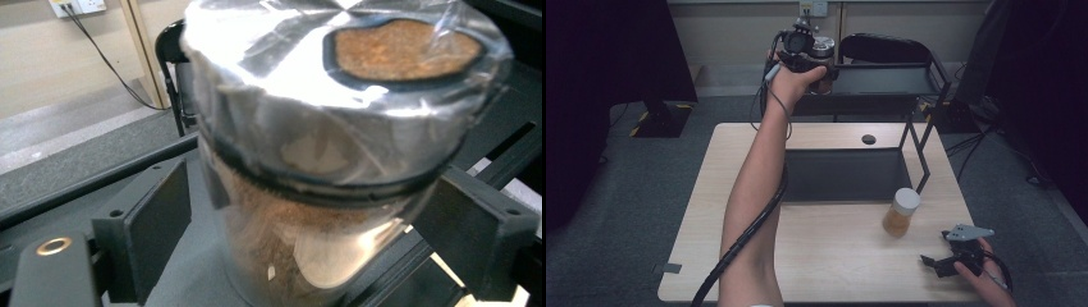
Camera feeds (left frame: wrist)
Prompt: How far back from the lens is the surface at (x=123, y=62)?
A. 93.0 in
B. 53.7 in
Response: B. 53.7 in

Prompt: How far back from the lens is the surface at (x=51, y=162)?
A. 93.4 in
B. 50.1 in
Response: B. 50.1 in

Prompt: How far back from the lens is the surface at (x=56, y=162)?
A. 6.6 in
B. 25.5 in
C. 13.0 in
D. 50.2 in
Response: D. 50.2 in

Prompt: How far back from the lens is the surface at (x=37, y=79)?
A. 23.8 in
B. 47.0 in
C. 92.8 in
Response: B. 47.0 in

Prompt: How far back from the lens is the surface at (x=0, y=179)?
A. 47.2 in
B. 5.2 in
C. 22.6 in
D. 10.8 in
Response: A. 47.2 in

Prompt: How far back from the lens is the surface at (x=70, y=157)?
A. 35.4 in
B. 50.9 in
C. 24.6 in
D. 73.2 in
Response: B. 50.9 in

